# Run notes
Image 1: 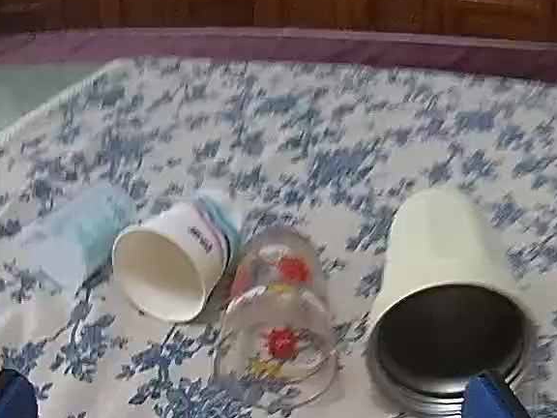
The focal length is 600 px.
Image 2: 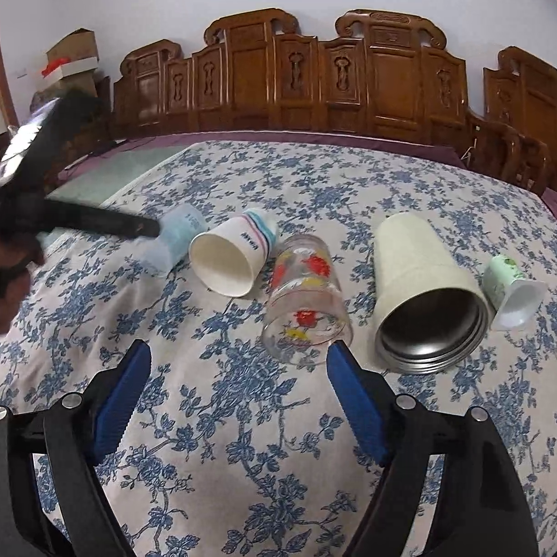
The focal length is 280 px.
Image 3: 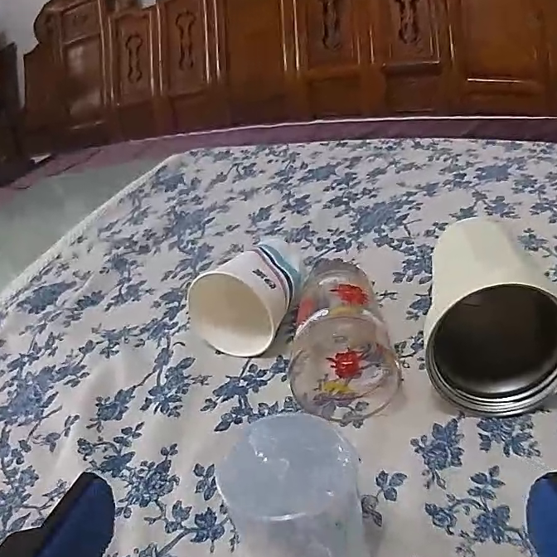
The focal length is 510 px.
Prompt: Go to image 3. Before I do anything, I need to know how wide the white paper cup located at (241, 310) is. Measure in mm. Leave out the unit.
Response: 88

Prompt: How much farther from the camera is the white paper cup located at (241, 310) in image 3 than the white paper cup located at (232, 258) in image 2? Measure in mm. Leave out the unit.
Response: 109

